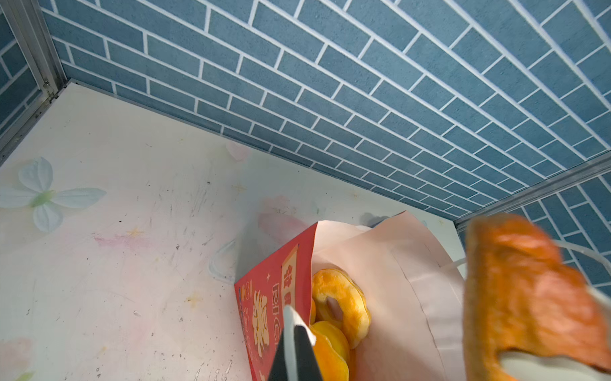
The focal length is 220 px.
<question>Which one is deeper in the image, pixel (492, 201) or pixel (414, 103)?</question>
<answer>pixel (492, 201)</answer>
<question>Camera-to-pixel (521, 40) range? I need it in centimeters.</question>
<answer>41.9</answer>
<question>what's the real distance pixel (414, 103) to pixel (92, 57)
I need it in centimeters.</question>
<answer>63.3</answer>
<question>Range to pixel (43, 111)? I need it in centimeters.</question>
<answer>37.4</answer>
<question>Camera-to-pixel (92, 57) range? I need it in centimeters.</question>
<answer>41.3</answer>
